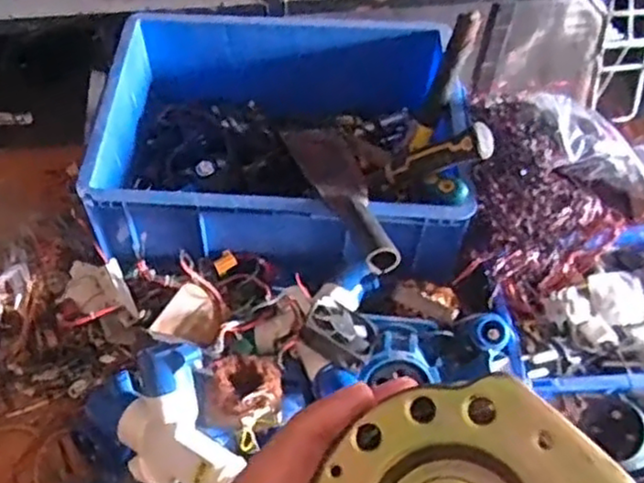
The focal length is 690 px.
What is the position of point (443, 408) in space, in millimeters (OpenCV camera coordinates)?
(33, 46, 195)

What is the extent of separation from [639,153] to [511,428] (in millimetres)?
982

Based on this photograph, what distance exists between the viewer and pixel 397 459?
0.629ft

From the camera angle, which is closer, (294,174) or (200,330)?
(200,330)

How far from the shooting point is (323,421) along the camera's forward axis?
0.20m

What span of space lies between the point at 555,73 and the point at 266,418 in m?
1.24

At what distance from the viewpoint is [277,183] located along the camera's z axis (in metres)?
1.00

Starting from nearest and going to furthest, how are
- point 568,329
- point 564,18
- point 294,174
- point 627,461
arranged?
1. point 627,461
2. point 568,329
3. point 294,174
4. point 564,18

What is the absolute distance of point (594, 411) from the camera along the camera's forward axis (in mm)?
811

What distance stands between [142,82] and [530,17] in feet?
2.82

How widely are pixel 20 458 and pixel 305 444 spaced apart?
0.75 m

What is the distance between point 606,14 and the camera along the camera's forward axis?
58.35 inches

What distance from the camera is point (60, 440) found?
2.747 feet

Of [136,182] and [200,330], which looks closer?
[200,330]

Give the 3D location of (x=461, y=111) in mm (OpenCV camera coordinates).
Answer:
(185, -175, 928)

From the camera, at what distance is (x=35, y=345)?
0.88 m

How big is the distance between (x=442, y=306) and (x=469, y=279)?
56 millimetres

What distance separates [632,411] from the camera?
31.32 inches

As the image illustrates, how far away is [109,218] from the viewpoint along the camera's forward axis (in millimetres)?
864

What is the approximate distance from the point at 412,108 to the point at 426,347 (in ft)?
1.48

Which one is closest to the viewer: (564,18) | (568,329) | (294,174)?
(568,329)

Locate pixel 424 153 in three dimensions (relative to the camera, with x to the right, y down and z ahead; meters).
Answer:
(0.121, -0.106, 0.828)

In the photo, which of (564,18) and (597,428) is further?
(564,18)
